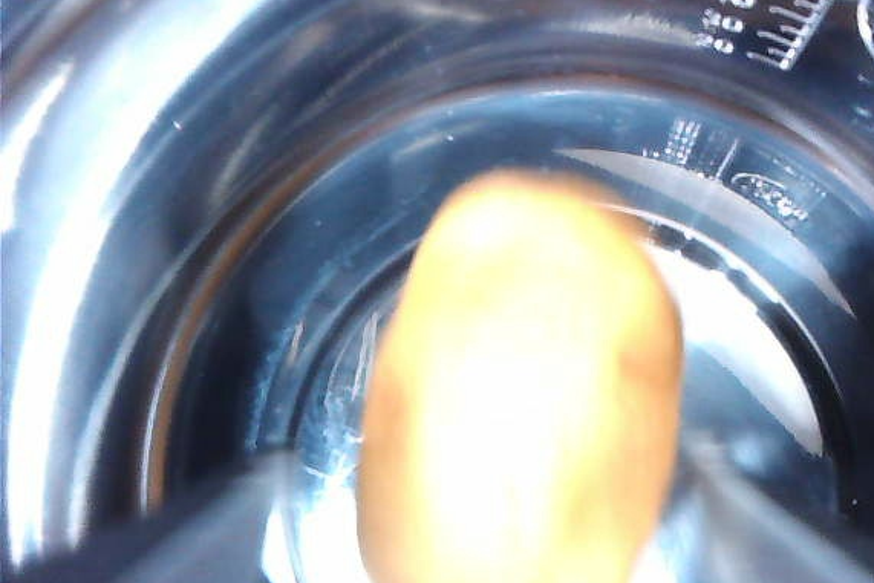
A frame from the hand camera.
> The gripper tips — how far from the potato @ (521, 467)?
That's about 0.047 metres.
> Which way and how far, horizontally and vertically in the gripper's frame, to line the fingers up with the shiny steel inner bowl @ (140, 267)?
Move 0.070 metres left and 0.034 metres up.
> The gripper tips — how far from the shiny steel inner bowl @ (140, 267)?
That's about 0.079 metres.
